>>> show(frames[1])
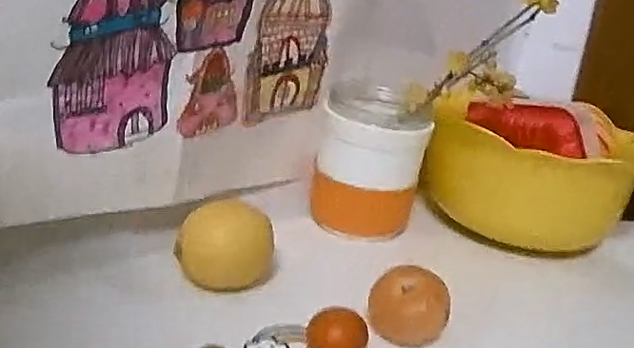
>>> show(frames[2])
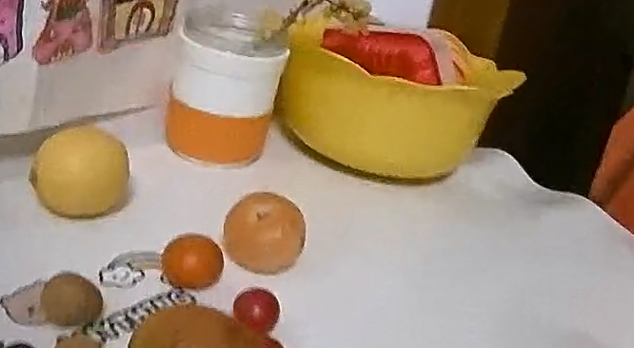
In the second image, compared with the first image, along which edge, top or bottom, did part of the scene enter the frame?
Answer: bottom
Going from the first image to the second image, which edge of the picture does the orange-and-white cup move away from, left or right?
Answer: right
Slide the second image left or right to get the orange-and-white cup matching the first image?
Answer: right
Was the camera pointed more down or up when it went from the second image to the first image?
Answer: up
